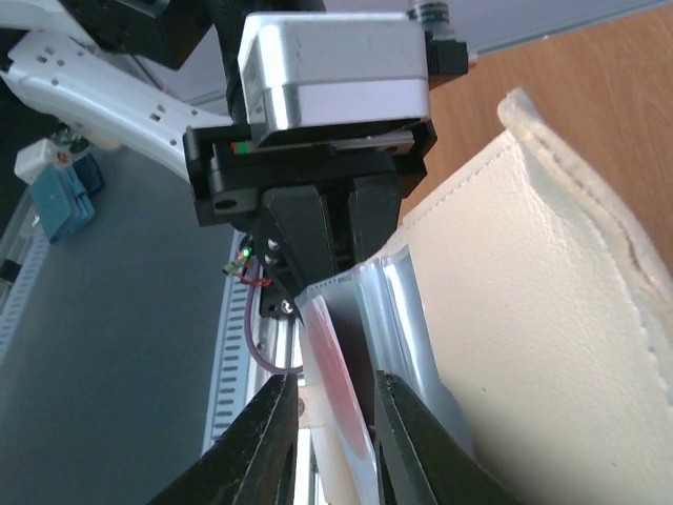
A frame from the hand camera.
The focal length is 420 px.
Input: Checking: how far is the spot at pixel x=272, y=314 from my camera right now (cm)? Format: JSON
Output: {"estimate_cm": 43.4}
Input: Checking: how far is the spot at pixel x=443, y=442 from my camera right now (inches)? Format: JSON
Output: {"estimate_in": 2.4}
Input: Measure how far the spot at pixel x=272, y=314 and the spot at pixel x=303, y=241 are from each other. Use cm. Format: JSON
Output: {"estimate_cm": 29.9}
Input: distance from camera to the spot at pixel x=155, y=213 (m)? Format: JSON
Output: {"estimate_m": 0.587}
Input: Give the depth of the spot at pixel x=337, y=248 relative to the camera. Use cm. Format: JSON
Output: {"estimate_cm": 16.8}
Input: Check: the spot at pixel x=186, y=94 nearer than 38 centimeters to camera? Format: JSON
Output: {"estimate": false}
